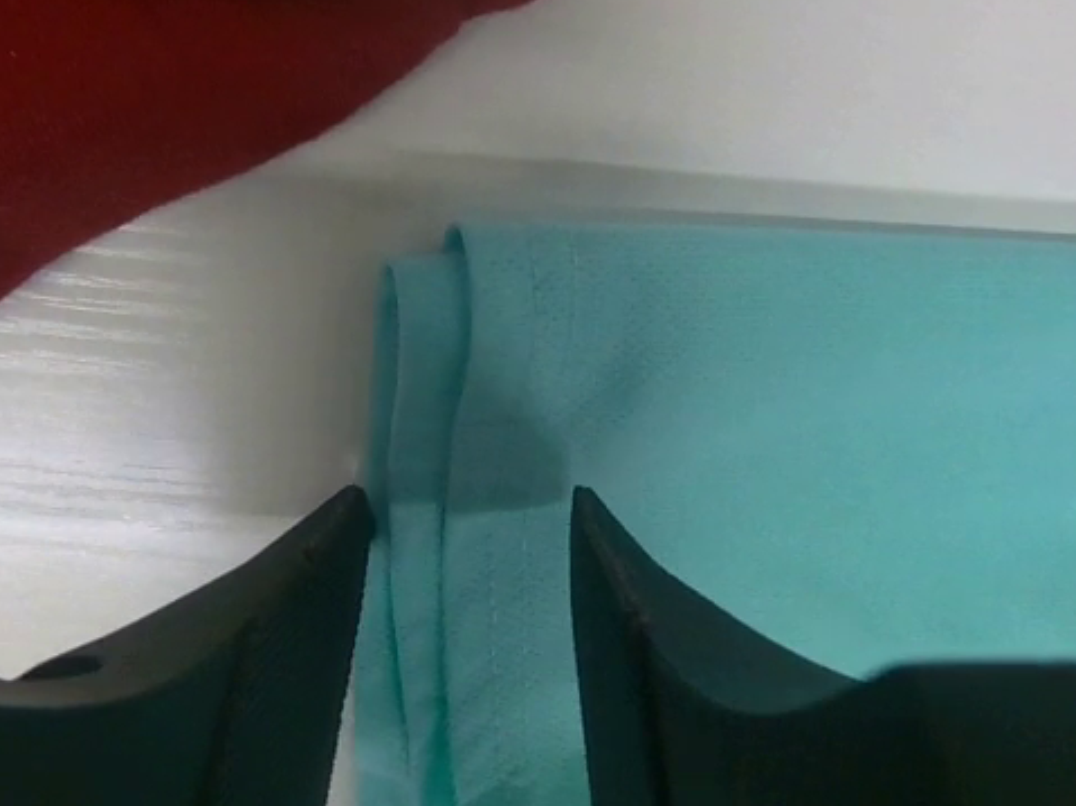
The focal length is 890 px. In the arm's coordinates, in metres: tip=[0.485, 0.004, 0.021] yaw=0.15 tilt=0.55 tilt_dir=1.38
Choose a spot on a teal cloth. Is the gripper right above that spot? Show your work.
Teal cloth: at (910, 445)
Spot straight below the gripper: (462, 501)
Error right in the image ≈ 0.086 m
Error up in the image ≈ 0.002 m
Image right, in the arm's axes = (cos(yaw), sin(yaw)) = (cos(0.15), sin(0.15)) = (0.989, 0.149)
Image up, in the arm's axes = (-sin(yaw), cos(yaw)) = (-0.149, 0.989)
Move = error right · image right + error up · image up = 0.086 · (0.989, 0.149) + 0.002 · (-0.149, 0.989) = (0.085, 0.015) m
Goal = tip + move = (0.485, 0.004) + (0.085, 0.015) = (0.570, 0.019) m
Length of the move = √(0.085² + 0.015²) = 0.086 m
Lined up (within 0.02 m)? 0.086 ≥ 0.02, so no
